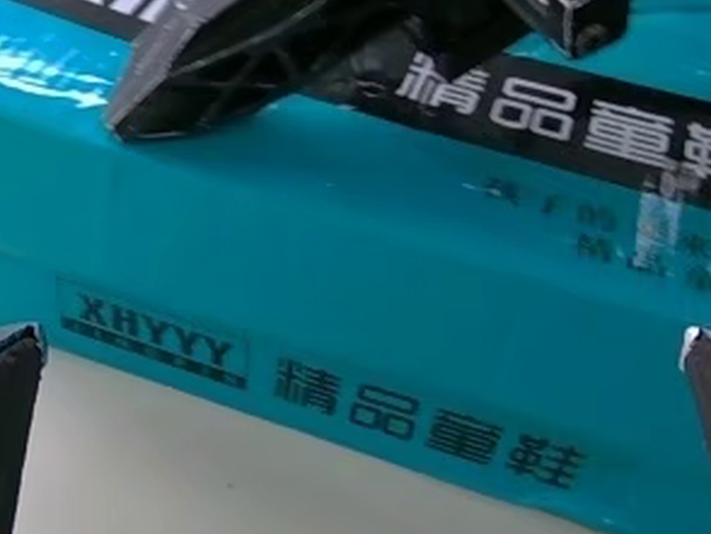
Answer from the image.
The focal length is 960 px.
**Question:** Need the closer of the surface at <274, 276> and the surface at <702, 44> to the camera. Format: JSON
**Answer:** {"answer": "surface at <274, 276>"}

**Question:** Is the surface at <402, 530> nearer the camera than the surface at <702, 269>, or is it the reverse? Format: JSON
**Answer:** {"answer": "surface at <702, 269>"}

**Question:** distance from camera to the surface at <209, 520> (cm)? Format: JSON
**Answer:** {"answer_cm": 24.0}

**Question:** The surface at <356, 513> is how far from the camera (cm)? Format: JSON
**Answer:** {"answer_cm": 24.5}

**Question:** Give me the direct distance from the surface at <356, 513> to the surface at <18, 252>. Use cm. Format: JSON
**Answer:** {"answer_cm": 10.9}

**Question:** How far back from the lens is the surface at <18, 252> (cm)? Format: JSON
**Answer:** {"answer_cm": 23.9}

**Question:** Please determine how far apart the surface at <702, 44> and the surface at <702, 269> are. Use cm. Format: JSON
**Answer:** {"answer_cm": 8.0}

